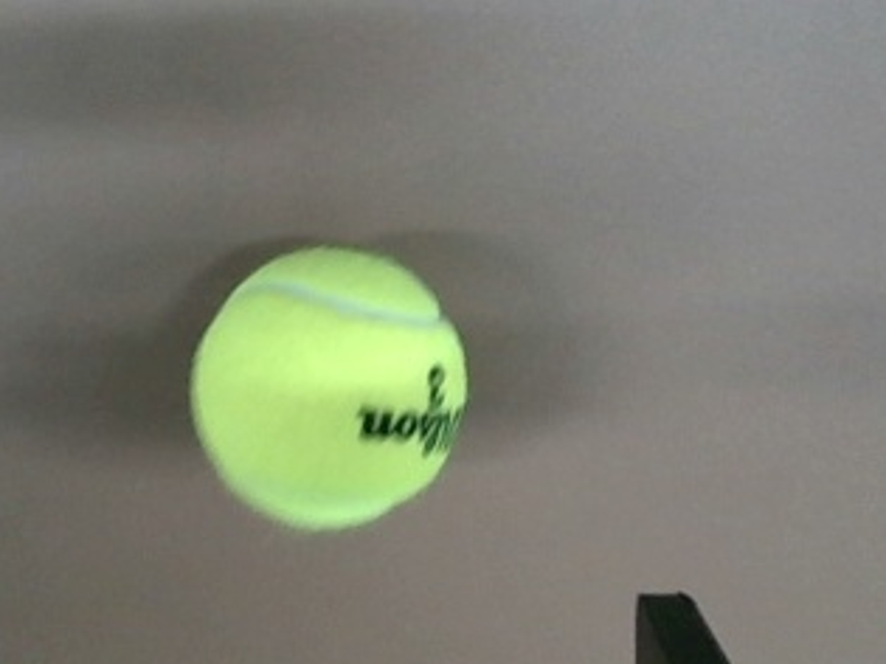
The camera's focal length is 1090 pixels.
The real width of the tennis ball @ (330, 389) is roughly 7 cm.
